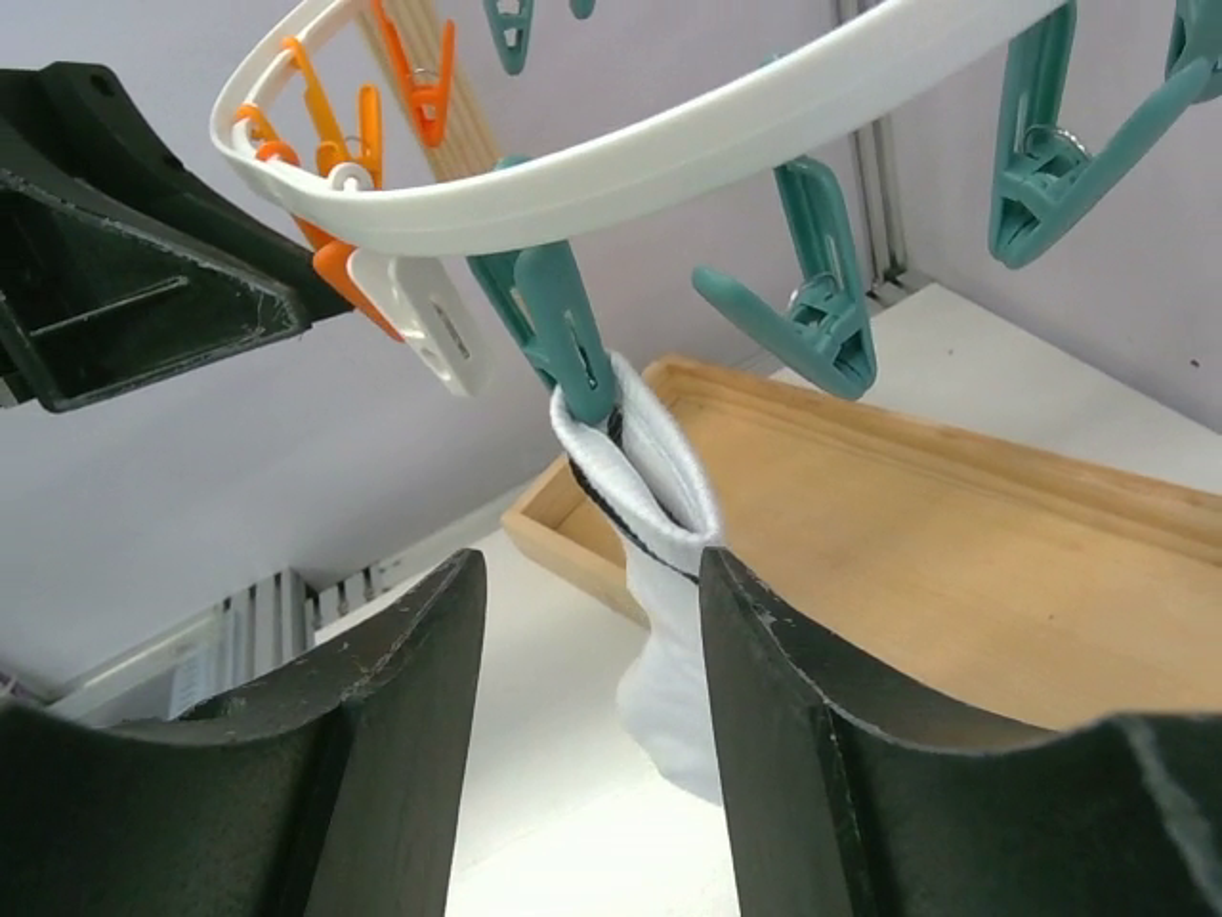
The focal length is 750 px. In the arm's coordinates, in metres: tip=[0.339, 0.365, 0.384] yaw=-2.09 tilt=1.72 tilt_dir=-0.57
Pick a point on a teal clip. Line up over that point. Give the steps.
Teal clip: at (564, 316)
Spot straight below the gripper: below the picture
Gap right in the picture ~ 0.004 m
Gap up in the picture ~ 0.041 m
Picture right, in the arm's axes = (cos(yaw), sin(yaw)) = (cos(-2.09), sin(-2.09)) = (-0.496, -0.868)
Picture up, in the arm's axes = (-sin(yaw), cos(yaw)) = (0.868, -0.496)
Move = gap right * picture right + gap up * picture up = 0.004 * (-0.496, -0.868) + 0.041 * (0.868, -0.496) = (0.034, -0.024) m
Goal = tip + move = (0.339, 0.365) + (0.034, -0.024) = (0.373, 0.341) m
Length of the move = sqrt(0.034**2 + (-0.024)**2) = 0.042 m
Already lined up (within 0.02 m)? 0.042 >= 0.02, so no
